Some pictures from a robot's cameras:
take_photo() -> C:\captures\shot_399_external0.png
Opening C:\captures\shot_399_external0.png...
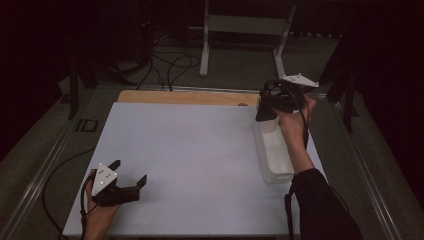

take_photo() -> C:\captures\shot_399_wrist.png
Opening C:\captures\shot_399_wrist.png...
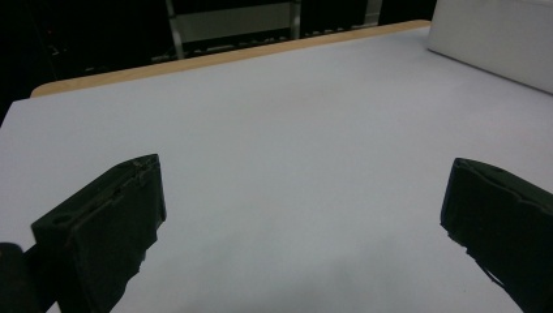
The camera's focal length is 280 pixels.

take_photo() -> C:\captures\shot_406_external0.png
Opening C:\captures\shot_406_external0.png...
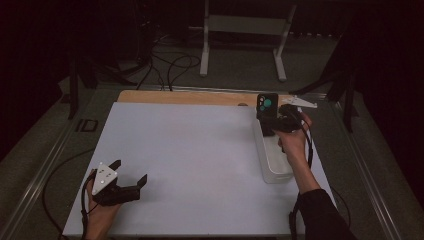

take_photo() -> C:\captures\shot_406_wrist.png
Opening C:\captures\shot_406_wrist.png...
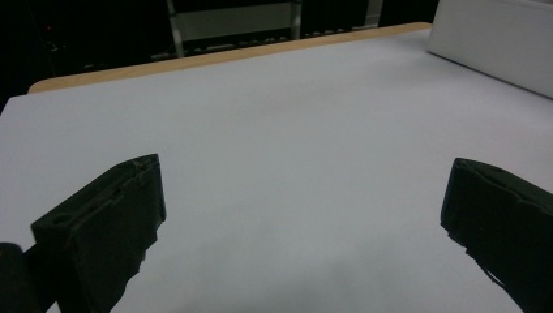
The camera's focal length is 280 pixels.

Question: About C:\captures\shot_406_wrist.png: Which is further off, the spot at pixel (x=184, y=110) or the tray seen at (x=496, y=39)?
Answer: tray seen at (x=496, y=39)

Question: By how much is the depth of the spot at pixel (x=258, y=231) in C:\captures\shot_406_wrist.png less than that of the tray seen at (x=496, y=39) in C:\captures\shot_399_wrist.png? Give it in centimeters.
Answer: 17.5

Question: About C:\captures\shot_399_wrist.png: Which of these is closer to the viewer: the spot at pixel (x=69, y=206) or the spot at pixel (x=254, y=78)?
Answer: spot at pixel (x=69, y=206)

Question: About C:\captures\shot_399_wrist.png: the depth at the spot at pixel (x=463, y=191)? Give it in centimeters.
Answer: 8.0

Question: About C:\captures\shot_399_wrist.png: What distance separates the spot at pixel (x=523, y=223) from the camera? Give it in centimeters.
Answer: 6.4

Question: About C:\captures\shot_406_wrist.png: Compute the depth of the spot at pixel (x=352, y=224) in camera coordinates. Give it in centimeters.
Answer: 19.8

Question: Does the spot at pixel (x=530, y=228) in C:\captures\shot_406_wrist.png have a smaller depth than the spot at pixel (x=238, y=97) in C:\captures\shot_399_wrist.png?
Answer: Yes

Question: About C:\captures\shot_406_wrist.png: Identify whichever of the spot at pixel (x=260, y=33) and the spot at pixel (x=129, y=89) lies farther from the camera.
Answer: spot at pixel (x=260, y=33)

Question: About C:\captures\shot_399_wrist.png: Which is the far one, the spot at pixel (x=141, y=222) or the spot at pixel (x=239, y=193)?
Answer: spot at pixel (x=239, y=193)

